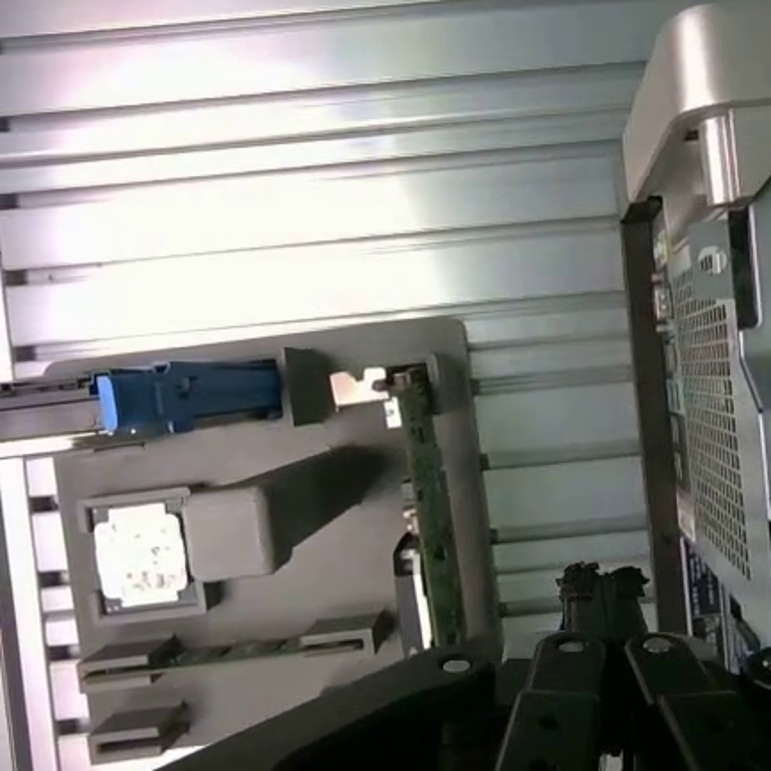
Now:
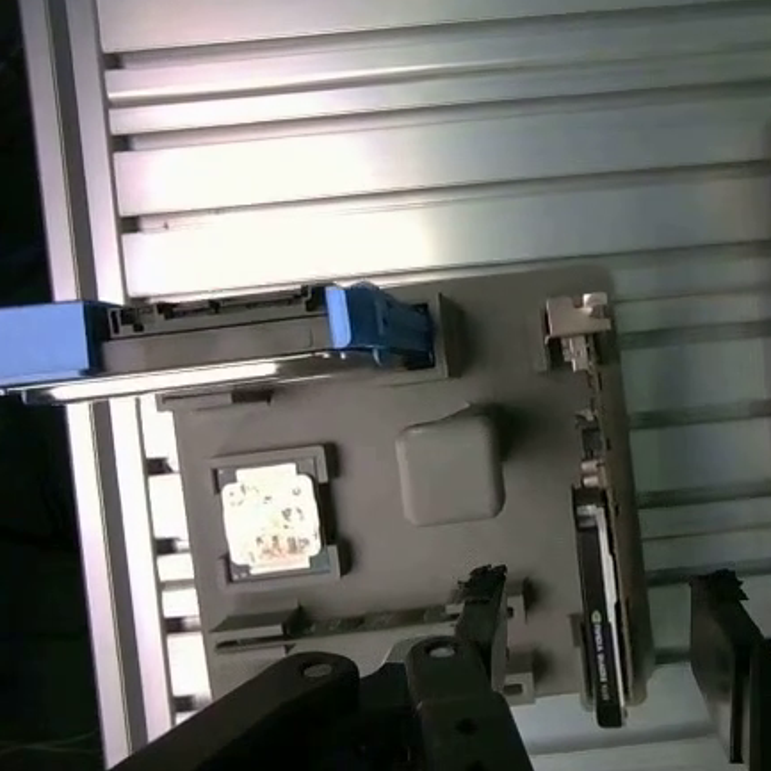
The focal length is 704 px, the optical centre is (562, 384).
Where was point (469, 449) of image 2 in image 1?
[244, 513]
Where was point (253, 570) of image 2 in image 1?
[125, 603]
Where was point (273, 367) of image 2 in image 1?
[69, 442]
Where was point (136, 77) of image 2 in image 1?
[22, 139]
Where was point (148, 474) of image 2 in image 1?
[33, 512]
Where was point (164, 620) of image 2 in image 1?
[49, 648]
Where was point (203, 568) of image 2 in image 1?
[80, 601]
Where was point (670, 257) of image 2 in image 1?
[521, 309]
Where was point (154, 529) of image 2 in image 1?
[38, 563]
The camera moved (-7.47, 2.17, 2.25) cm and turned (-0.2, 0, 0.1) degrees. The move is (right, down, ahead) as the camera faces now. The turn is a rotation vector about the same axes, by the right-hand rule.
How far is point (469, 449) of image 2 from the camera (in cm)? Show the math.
In image 1: (244, 513)
Lens distortion: small
Corrected for the turn = (244, 513) rotated by (0.2, 0, -0.1) degrees = (244, 511)
Shift in x = 244 - 469 = -225 px
Pixels from centre = 244 - 562 = -318 px
Depth = (focal length · move right - pixels from centre · move ahead) / shift = (704 · (-7.47) - (-318) · 2.25) / (-225) = (-5258.88 - (-715.5)) / (-225) = -4543.38 / (-225) = 20.2 cm
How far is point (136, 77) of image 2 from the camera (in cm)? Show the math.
In image 1: (22, 139)
Lens distortion: too large to triangulate
Depth by eye ≈ 34.3 cm
